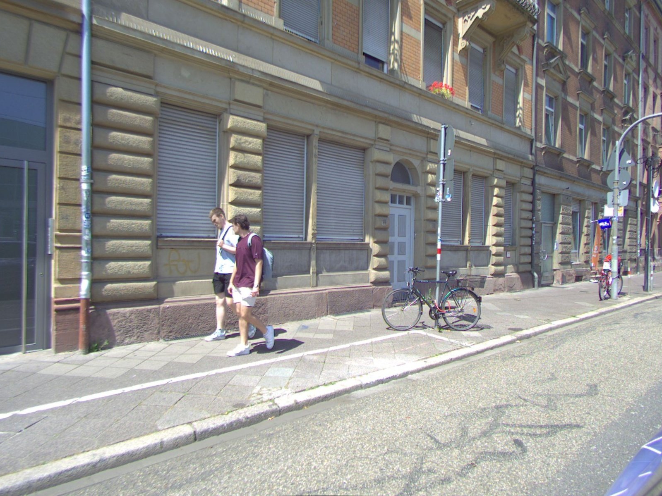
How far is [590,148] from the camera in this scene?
17.3 m

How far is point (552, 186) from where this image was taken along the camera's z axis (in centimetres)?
1484

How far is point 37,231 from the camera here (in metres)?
5.14

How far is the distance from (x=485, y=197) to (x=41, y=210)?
10957 millimetres

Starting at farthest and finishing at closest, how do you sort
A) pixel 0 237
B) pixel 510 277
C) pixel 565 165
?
pixel 565 165
pixel 510 277
pixel 0 237

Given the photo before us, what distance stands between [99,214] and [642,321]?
10.1m

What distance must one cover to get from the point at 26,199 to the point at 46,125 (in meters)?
0.95

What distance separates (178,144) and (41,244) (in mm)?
2313

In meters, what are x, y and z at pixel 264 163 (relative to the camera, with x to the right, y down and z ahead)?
(-1.19, -1.45, 7.28)

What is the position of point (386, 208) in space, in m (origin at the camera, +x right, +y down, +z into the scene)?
(1.21, -0.82, 8.95)

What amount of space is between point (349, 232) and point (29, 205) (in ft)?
18.1

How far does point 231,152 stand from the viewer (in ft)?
21.6

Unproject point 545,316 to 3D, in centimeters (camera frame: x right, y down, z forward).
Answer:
(442, 136, 852)

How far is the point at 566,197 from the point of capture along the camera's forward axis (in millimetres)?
15741

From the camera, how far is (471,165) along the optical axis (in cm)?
1136

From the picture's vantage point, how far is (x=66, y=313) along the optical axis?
16.7 ft

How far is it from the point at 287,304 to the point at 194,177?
2610 mm

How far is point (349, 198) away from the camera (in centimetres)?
868

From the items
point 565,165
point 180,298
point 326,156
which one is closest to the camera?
point 180,298

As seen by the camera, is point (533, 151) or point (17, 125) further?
point (533, 151)

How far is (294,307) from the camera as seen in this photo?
7375 millimetres

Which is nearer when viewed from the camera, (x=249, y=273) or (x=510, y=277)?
(x=249, y=273)

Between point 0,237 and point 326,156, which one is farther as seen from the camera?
point 326,156
